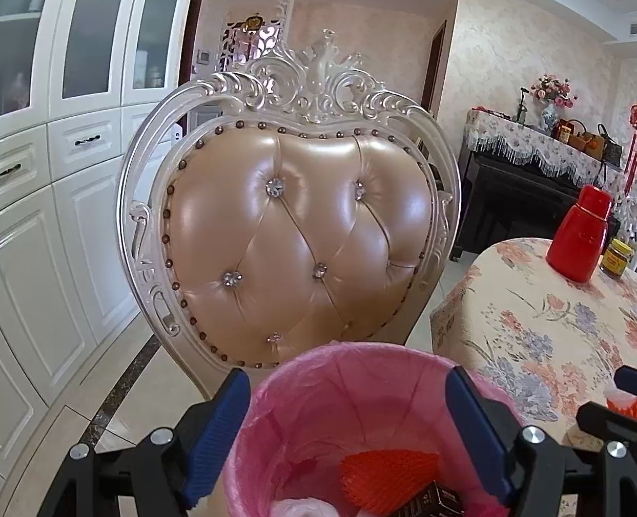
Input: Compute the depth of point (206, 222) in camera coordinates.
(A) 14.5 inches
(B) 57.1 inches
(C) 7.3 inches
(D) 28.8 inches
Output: A
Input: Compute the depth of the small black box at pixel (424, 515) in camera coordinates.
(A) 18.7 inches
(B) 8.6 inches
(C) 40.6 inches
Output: B
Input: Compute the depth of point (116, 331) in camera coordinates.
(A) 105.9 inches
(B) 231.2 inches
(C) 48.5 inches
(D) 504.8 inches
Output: C
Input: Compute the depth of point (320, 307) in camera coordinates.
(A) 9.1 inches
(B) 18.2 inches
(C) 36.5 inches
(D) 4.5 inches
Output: B
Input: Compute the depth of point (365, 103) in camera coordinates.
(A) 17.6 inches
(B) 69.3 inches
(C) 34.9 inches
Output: A
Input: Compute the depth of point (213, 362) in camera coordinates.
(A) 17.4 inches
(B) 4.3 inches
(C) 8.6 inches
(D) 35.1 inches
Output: A
